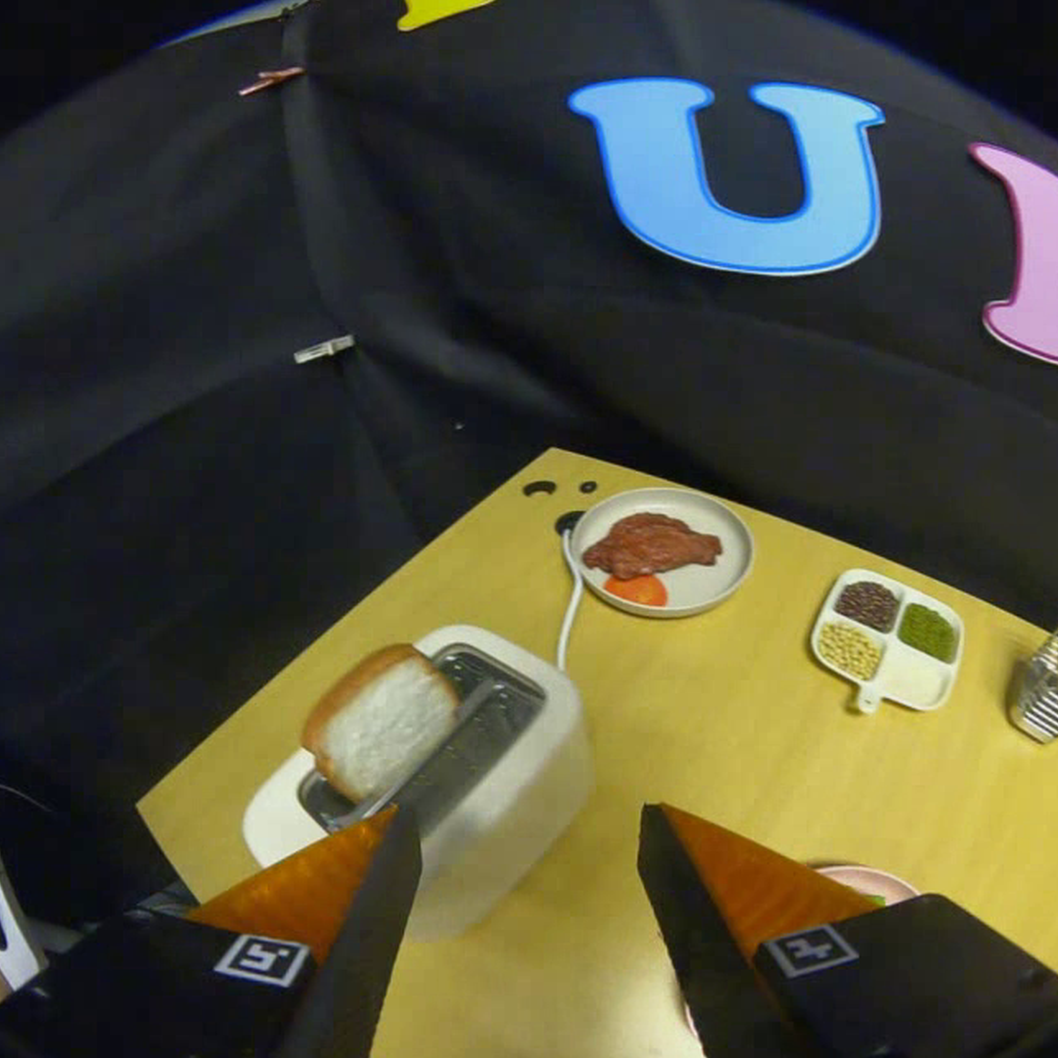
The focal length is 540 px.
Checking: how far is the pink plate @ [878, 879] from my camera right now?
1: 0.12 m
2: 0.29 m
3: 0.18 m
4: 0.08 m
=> 2
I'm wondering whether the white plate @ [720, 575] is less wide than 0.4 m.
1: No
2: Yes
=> 2
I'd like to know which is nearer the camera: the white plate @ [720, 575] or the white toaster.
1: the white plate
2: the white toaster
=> 2
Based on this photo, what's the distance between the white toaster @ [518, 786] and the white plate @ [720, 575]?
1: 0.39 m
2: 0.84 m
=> 1
